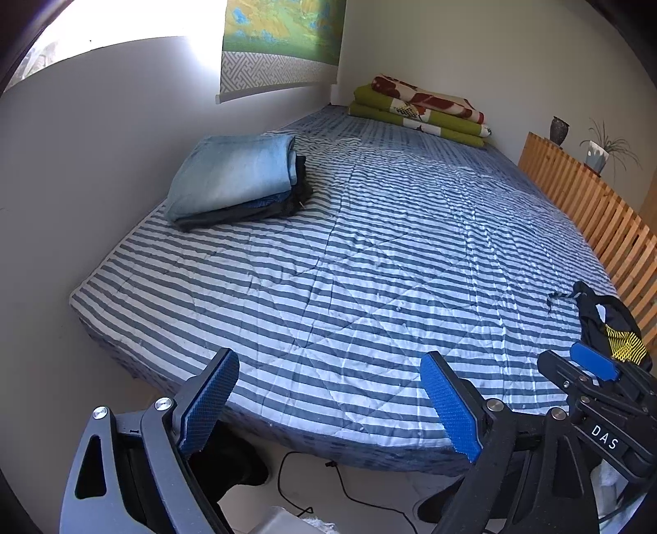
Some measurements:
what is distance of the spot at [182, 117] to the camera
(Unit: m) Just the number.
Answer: 0.528
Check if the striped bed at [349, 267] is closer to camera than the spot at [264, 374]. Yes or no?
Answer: no
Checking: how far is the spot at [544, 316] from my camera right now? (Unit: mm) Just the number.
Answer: 426
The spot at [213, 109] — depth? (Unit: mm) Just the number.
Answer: 632
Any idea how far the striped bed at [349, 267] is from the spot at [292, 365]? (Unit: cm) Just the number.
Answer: 21.3
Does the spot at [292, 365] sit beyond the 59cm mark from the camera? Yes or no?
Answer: no
